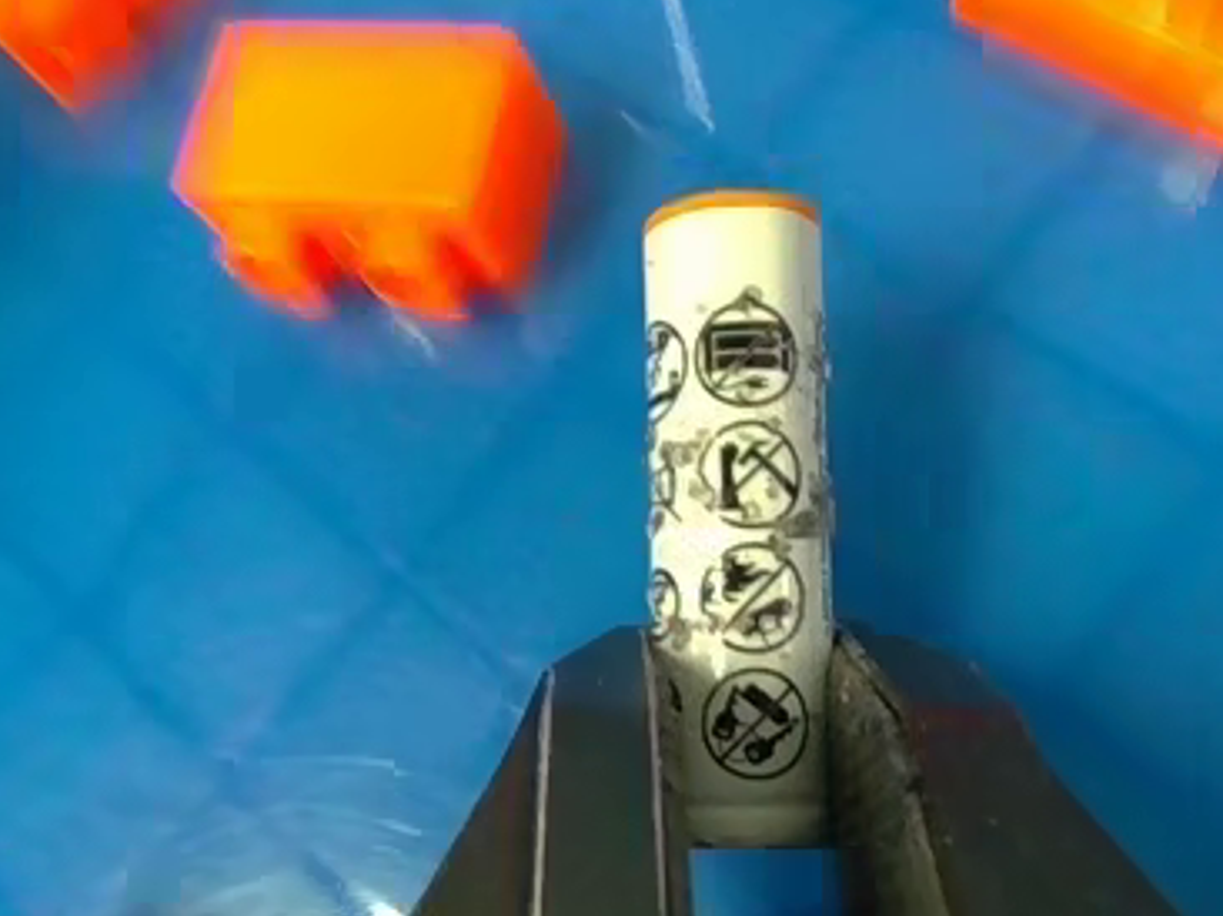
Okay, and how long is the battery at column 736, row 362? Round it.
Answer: I'd guess 5 centimeters.
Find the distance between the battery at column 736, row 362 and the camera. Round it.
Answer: The battery at column 736, row 362 sits about 10 centimeters away.
